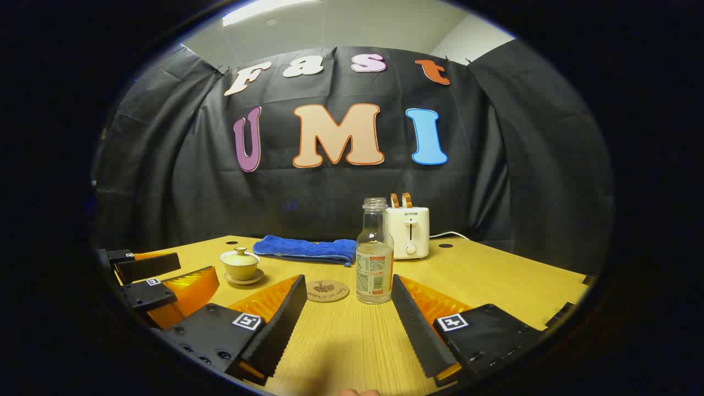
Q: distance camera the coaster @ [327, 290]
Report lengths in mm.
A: 309 mm.
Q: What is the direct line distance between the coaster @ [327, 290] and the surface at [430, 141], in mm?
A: 740 mm.
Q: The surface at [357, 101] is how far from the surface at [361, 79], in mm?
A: 190 mm.
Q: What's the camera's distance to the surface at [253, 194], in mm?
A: 725 mm.
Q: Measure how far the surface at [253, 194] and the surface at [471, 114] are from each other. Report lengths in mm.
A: 1183 mm.
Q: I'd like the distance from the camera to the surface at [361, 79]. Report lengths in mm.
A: 696 mm.
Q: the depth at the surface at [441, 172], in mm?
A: 679 mm.
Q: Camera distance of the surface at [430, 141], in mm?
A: 679 mm.
